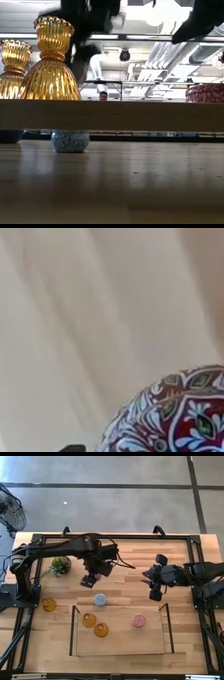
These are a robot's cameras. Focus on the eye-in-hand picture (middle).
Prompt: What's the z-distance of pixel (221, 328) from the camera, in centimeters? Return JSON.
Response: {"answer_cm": 25.2}

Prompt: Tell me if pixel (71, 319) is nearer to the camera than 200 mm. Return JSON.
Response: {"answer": false}

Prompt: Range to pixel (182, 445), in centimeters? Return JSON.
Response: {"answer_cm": 8.5}

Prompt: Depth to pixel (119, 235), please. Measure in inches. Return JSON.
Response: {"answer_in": 10.0}

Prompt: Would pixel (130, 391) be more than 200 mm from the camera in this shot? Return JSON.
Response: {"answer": true}

